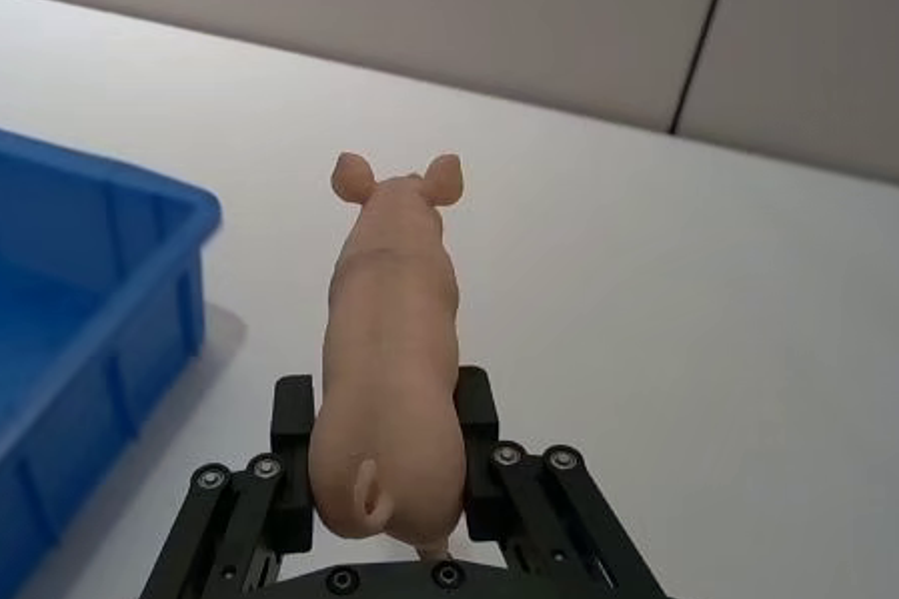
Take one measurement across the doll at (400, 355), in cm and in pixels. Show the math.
True span ≈ 2.8 cm
Opposite edges: (323, 355), (457, 355)
Span in pixels = 457 − 323 = 134 px
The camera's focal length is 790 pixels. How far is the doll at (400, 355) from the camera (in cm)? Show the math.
Depth = focal length × true span ÷ span in pixels = 790 × 2.8 ÷ 134 = 16.5 cm
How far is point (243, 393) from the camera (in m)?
0.324
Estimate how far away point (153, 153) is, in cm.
46.4
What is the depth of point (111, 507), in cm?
28.0
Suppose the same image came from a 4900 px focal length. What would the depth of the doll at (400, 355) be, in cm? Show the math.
Depth = focal length × true span ÷ span in pixels = 4900 × 2.8 ÷ 134 = 102.4 cm
